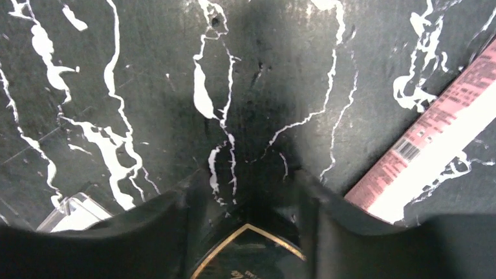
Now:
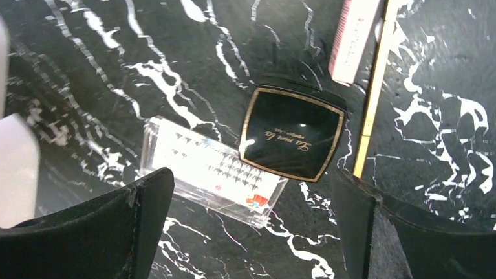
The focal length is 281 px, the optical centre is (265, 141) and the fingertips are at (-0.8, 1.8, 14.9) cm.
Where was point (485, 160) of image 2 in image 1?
out of view
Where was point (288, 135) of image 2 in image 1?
out of view
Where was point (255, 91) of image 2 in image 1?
[242, 226]
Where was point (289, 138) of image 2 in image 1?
out of view
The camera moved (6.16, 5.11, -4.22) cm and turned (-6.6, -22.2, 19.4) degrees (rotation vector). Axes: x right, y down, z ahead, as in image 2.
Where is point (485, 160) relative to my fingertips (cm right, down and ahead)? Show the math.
In image 1: out of view, so can't triangulate
Depth by eye ≈ 19.2 cm
Right of the camera ≈ 15.3 cm
Down from the camera ≈ 1.3 cm
From the fingertips = (right, down, depth) − fingertips = (15.3, 1.3, 19.2) − (-0.8, 1.8, 14.9) = (16.1, -0.5, 4.3) cm
Between the fingers? no
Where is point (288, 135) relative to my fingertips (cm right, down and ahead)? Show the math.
In image 1: out of view, so can't triangulate
Depth by eye ≈ 18.9 cm
Right of the camera = (x − centre x) × depth ÷ focal length = (288 − 265) × 18.9 ÷ 281 = 1.5 cm
Down from the camera = (y − centre y) × depth ÷ focal length = (135 − 141) × 18.9 ÷ 281 = -0.4 cm
From the fingertips = (right, down, depth) − fingertips = (1.5, -0.4, 18.9) − (-0.8, 1.8, 14.9) = (2.3, -2.2, 4.0) cm
Between the fingers? no
